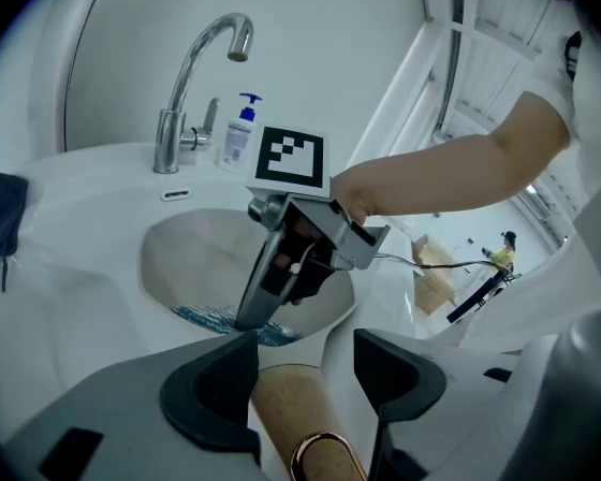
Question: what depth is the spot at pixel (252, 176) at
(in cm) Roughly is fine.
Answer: 11 centimetres

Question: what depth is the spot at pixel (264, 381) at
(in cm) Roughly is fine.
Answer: 8 centimetres

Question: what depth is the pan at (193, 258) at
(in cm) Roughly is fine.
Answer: 25 centimetres

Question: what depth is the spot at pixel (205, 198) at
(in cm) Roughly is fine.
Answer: 29 centimetres

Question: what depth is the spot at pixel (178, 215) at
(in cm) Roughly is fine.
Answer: 24 centimetres

